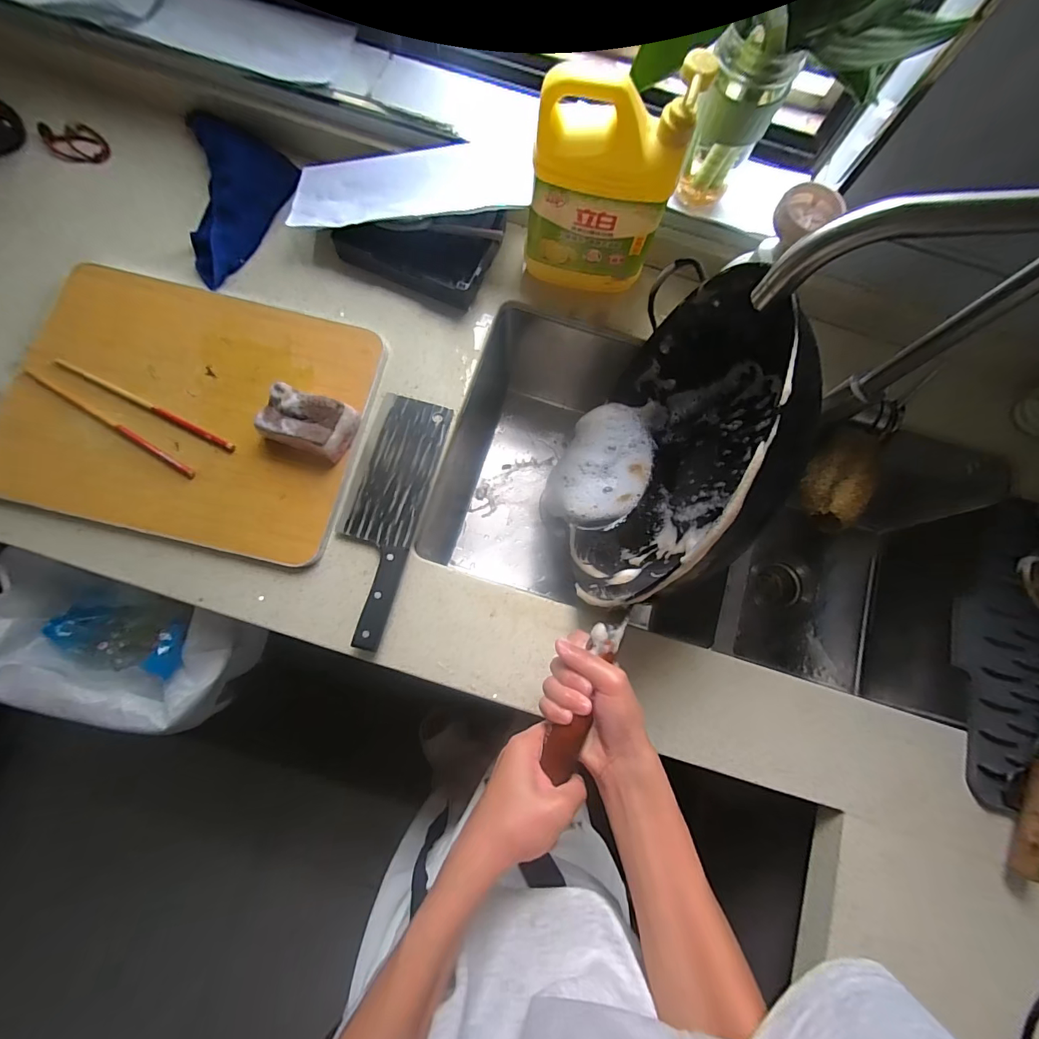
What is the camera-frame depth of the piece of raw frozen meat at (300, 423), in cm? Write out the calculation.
Edge pixels: (265, 405), (353, 441)
Physical size across the line of sight ≈ 10.7 cm
Size in the image = √((353 - 265)² + (441 - 405)²) = 95 px
Focal length ≈ 460 px
Depth = focal length · physical size / size in the image = 460 · 10.7 / 95 = 51.8 cm
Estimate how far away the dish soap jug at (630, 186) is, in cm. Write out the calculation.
Edge pixels: (695, 49), (612, 294)
Physical size across the line of sight ≈ 27.2 cm
Size in the image = √((695 - 612)² + (294 - 49)²) = 259 px
Depth = focal length · physical size / size in the image = 460 · 27.2 / 259 = 48.3 cm
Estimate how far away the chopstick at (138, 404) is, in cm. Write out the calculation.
Edge pixels: (55, 359), (235, 450)
Physical size across the line of sight ≈ 23.1 cm
Size in the image = √((235 - 55)² + (450 - 359)²) = 202 px
Depth = focal length · physical size / size in the image = 460 · 23.1 / 202 = 52.6 cm
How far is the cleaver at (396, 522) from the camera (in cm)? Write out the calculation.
Edge pixels: (430, 402), (352, 647)
Physical size across the line of sight ≈ 29.5 cm
Size in the image = √((430 - 352)² + (647 - 402)²) = 257 px
Depth = focal length · physical size / size in the image = 460 · 29.5 / 257 = 52.8 cm
